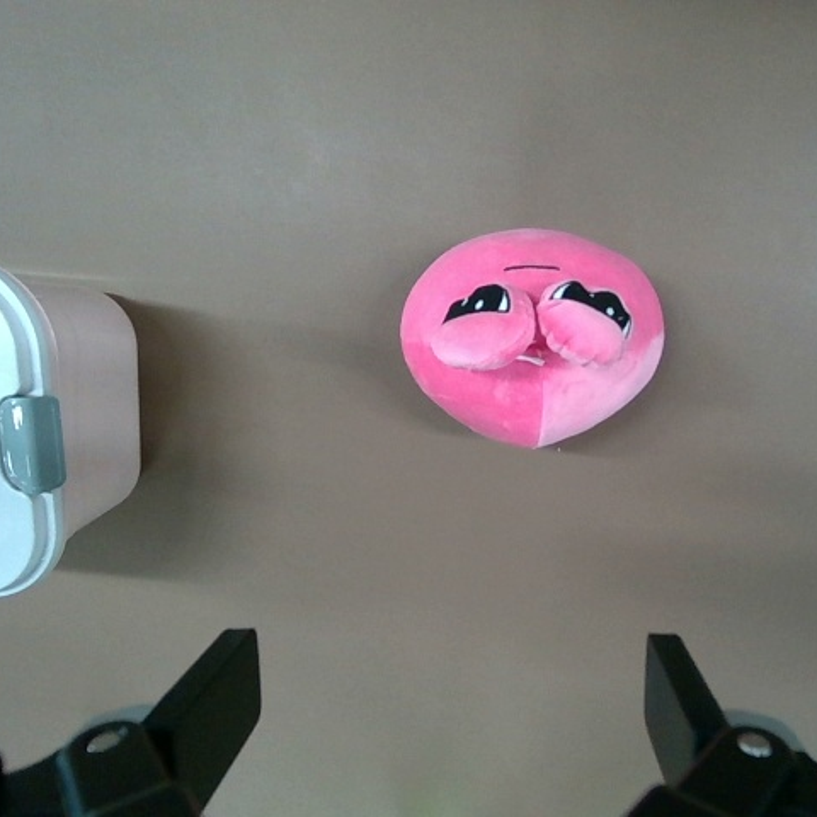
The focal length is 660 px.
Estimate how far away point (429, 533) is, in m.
0.581
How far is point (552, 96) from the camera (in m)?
0.506
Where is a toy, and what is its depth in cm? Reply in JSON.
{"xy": [535, 327], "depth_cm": 37.9}
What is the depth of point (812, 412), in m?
0.536
